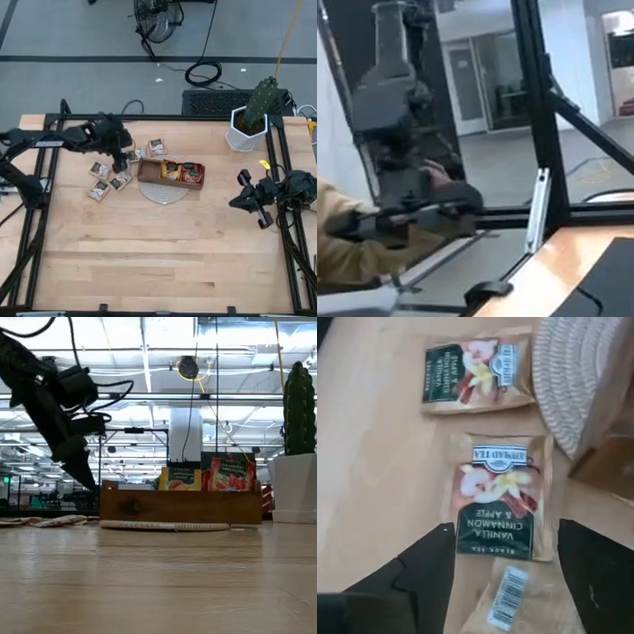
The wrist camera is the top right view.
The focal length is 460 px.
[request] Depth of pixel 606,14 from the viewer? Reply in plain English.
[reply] The distance between the lens and pixel 606,14 is 4521 mm.
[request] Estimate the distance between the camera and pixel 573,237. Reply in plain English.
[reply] The photo places pixel 573,237 at a depth of 735 mm.
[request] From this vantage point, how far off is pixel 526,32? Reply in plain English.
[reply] Measured from the camera, pixel 526,32 is 747 mm away.
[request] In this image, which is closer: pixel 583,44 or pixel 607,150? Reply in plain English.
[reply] Weighing pixel 583,44 against pixel 607,150 for camera distance, the nearer is pixel 607,150.
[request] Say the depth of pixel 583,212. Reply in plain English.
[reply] Measured from the camera, pixel 583,212 is 787 mm away.
